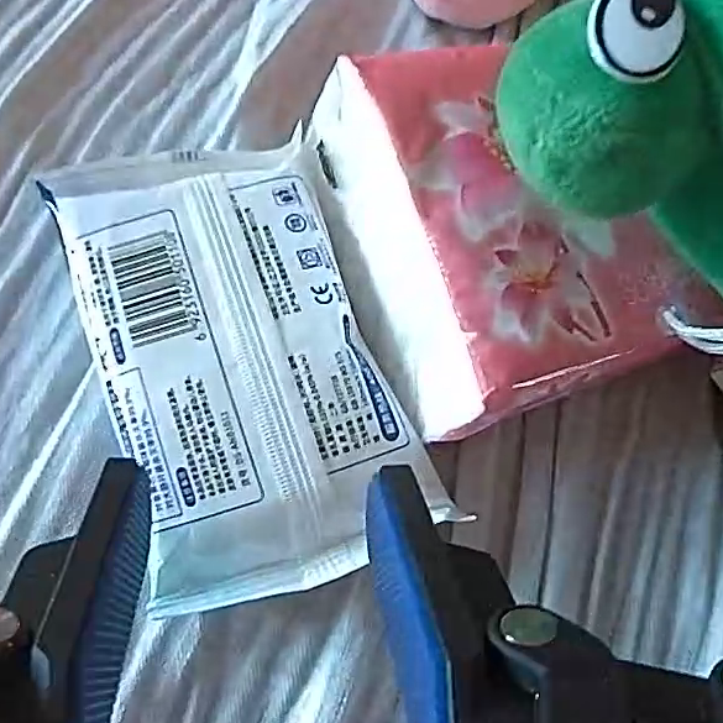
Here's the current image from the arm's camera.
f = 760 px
**Setting something down next to the barcode but not between the pink tissue pack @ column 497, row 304 and the barcode, which side of the barcode should it go, right or left?**
Left.

**In a horizontally flipped, selfie-style version of this photo, is the pink tissue pack on the right or left?**
Left.

